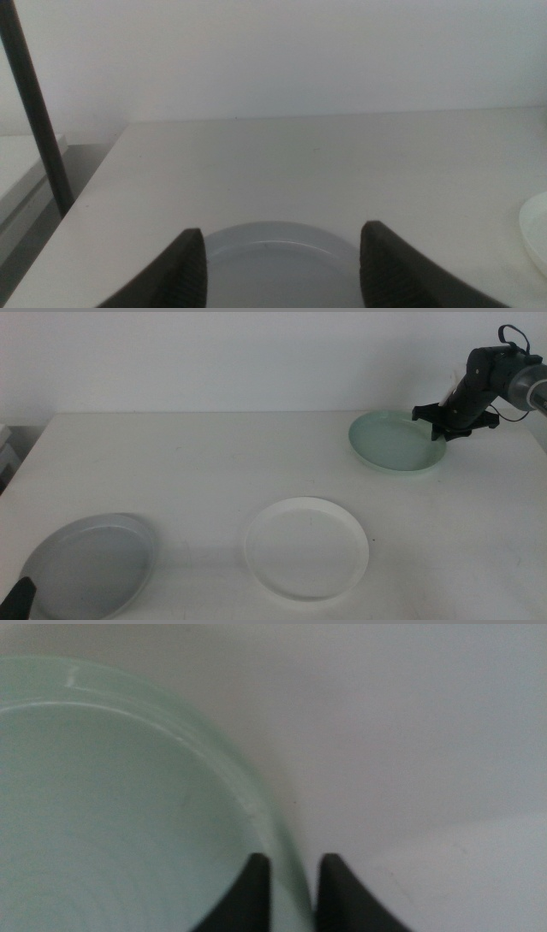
Prompt: Could you estimate how far the dark thin pole seen at (35, 111) is from the fingertips of the gripper, in millimetres? Answer in JSON.
Response: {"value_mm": 378}

